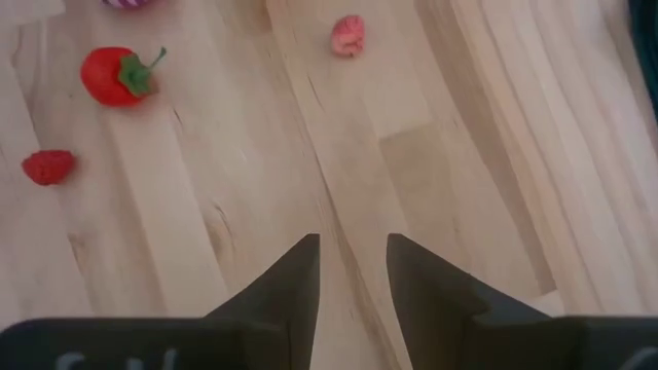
Check the distance from my fingertips to the green stem. 7.6 inches
Is the small red berry to your left, gripper-wise? yep
Forward distance along the tool axis, fingertips to the small red berry? 4.4 inches
